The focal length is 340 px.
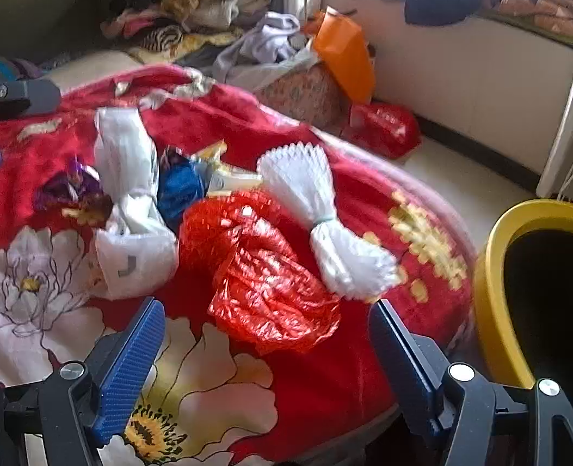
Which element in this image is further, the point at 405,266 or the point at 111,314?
the point at 405,266

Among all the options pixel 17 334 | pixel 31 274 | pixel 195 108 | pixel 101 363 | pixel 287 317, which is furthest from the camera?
pixel 195 108

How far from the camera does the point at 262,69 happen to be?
1.304 metres

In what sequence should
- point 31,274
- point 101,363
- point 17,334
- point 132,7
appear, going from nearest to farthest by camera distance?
point 101,363
point 17,334
point 31,274
point 132,7

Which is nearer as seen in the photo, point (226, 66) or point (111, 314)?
point (111, 314)

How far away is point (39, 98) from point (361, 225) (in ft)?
0.760

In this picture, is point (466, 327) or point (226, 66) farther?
point (226, 66)

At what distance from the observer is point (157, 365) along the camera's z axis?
17.1cm

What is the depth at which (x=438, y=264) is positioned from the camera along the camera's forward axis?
0.241 m

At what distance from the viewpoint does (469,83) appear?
1173mm

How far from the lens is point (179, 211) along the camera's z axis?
0.246 meters

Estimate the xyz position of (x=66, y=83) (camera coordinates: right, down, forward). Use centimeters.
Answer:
(-80.4, -54.4, 93.8)

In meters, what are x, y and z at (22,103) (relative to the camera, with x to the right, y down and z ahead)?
(-0.115, -0.056, 0.104)

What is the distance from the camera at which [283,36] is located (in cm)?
132.3

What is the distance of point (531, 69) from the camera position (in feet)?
2.983

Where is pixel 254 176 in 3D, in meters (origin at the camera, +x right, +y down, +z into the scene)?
(-0.026, -0.046, 0.271)

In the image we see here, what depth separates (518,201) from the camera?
1.117 m

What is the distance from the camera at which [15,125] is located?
51.4 cm

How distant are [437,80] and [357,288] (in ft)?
4.828

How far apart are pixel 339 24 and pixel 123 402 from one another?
153.7cm

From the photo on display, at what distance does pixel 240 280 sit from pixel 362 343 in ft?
0.276

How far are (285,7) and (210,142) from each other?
162.6 cm

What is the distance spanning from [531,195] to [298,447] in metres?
1.460
